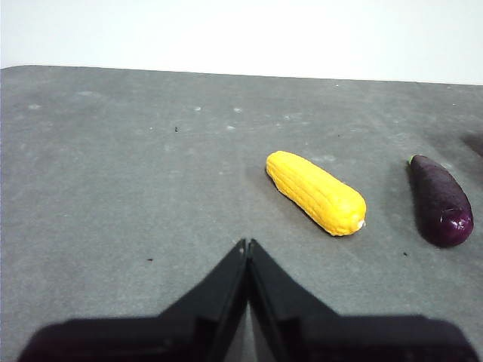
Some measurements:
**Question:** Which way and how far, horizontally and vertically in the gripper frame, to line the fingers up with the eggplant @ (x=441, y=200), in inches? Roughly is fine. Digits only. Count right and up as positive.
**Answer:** [7, -2]

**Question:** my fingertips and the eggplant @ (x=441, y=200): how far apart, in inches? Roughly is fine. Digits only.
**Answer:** 10

